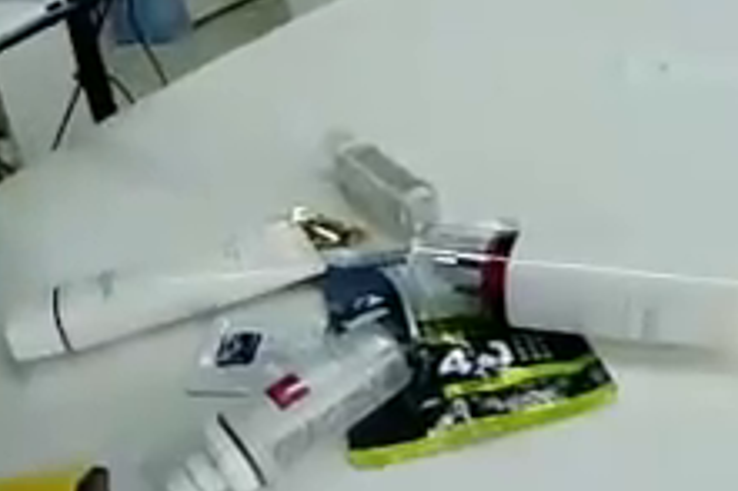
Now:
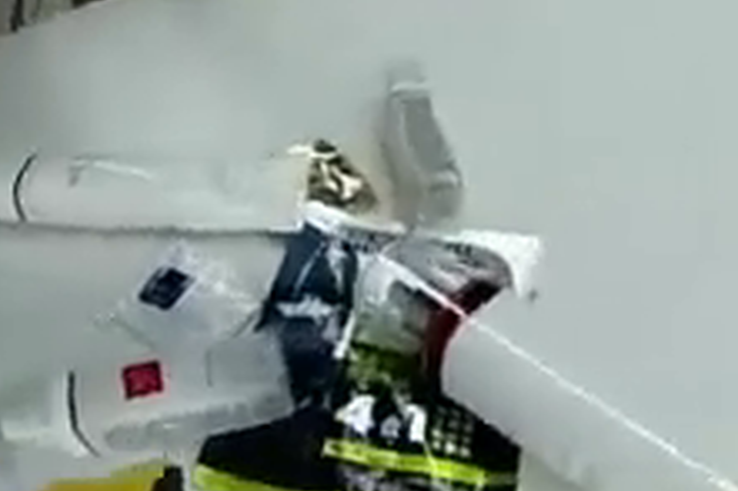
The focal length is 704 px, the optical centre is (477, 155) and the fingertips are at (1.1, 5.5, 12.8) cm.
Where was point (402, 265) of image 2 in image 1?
[436, 249]
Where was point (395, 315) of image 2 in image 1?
[445, 288]
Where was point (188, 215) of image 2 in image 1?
[223, 290]
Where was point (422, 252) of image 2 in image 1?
[442, 239]
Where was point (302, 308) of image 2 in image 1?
[363, 318]
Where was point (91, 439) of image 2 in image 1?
[261, 462]
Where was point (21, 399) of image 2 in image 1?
[181, 456]
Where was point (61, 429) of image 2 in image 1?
[232, 465]
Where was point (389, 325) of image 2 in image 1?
[440, 299]
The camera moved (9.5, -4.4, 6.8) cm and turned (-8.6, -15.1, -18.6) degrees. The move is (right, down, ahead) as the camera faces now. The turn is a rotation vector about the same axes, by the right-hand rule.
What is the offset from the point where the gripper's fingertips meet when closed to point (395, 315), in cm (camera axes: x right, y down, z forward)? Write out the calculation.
Same point in image 1: (445, 288)
Lens distortion: small
Without the rotation = (445, 288) rotated by (8.6, 15.1, 18.6) degrees = (605, 196)
Shift in x = 605 - 395 = 210 px
Pixels from centre = 605 - 477 = 128 px
Depth = (focal length · move right - pixels from centre · move ahead) / shift = (704 · 9.5 - 128 · 6.8) / 210 = (6688 - 870.4) / 210 = 5817.6 / 210 = 27.7 cm
Right of the camera ≈ -3.3 cm
Down from the camera ≈ 6.5 cm
From the fingertips = (right, down, depth) - fingertips = (-3.3, 6.5, 27.7) - (1.1, 5.5, 12.8) = (-4.4, 1.0, 14.9) cm
Is that point where the fingertips would close? no
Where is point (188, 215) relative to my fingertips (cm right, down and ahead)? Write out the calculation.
Same point in image 1: (223, 290)
Lens distortion: large, but it has little effect on this depth
Without the rotation = (223, 290) rotated by (8.6, 15.1, 18.6) degrees = (407, 126)
Shift in x = 407 - 188 = 219 px
Pixels from centre = 407 - 477 = -70 px
Depth = (focal length · move right - pixels from centre · move ahead) / shift = (704 · 9.5 - (-70) · 6.8) / 219 = (6688 - (-476)) / 219 = 7164 / 219 = 32.7 cm
Right of the camera ≈ -14.3 cm
Down from the camera ≈ 3.0 cm
From the fingertips = (right, down, depth) - fingertips = (-14.3, 3.0, 32.7) - (1.1, 5.5, 12.8) = (-15.4, -2.5, 19.9) cm
Is that point where the fingertips would close? no
